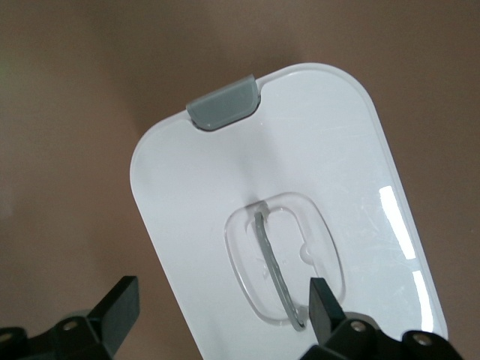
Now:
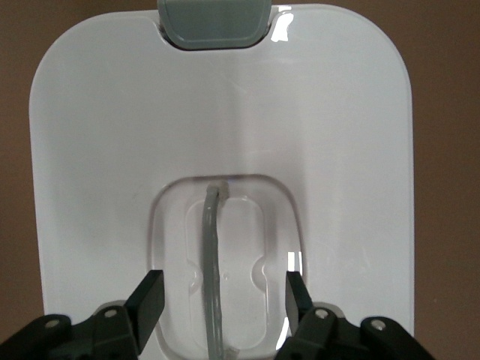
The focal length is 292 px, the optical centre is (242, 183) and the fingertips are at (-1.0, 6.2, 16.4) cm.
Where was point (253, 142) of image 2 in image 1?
[275, 173]
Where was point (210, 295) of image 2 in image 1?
[276, 278]
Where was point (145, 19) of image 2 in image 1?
[181, 120]
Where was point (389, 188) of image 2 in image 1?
[376, 175]
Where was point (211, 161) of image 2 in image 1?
[252, 194]
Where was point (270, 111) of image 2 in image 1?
[278, 151]
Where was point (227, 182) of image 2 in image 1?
[266, 203]
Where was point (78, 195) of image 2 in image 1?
[179, 239]
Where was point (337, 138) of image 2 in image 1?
[329, 154]
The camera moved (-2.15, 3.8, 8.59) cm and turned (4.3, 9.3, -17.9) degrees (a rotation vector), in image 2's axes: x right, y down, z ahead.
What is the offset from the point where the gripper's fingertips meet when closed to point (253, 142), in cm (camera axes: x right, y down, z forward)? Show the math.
Same point in image 1: (275, 173)
Lens distortion: small
Without the rotation = (275, 173) rotated by (-4.3, -9.3, 17.9) degrees = (226, 198)
Shift in y = 198 − 142 = 56 px
Pixels from centre = 198 − 183 = 15 px
Depth = (focal length × move down − pixels from centre × move ahead) ÷ shift = (292 × 3.8 − 15 × 8.59) ÷ 56 = (1109.6 − 128.85) ÷ 56 = 980.75 ÷ 56 = 17.5 cm
Right of the camera = (x − centre x) × depth ÷ focal length = (253 − 242) × 17.5 ÷ 292 = 0.7 cm
Down from the camera = (y − centre y) × depth ÷ focal length = (142 − 183) × 17.5 ÷ 292 = -2.5 cm
From the fingertips = (right, down, depth) − fingertips = (0.7, -2.5, 17.5) − (-1.0, 6.2, 16.4) = (1.7, -8.7, 1.1) cm
If I closed now, would that point be between the fingertips? no
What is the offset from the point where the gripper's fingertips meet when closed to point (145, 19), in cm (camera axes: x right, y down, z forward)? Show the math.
Same point in image 1: (181, 120)
Lens distortion: small
Without the rotation = (181, 120) rotated by (-4.3, -9.3, 17.9) degrees = (152, 117)
Shift in y = 117 − 19 = 98 px
Pixels from centre = 117 − 183 = -66 px
Depth = (focal length × move down − pixels from centre × move ahead) ÷ shift = (292 × 3.8 − (-66) × 8.59) ÷ 98 = (1109.6 − (-566.94)) ÷ 98 = 1676.54 ÷ 98 = 17.1 cm
Right of the camera ≈ -5.8 cm
Down from the camera ≈ -9.7 cm
From the fingertips = (right, down, depth) − fingertips = (-5.8, -9.7, 17.1) − (-1.0, 6.2, 16.4) = (-4.8, -15.9, 0.7) cm
If I closed now, would that point be between the fingertips? no
